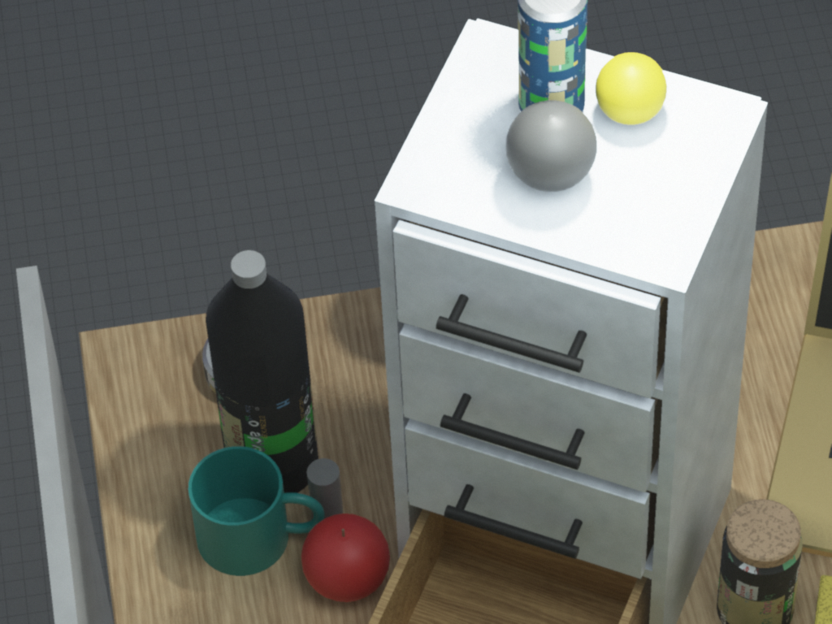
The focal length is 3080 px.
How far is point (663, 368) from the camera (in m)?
2.467
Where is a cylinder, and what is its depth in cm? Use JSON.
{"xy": [325, 486], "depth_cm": 282.2}
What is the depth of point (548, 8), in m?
2.337
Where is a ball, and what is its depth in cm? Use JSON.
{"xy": [551, 145], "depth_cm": 234.8}
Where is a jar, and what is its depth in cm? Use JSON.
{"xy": [760, 565], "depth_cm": 269.6}
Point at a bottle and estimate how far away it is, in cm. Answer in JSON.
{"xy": [263, 369], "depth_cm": 273.7}
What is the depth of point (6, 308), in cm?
410.0
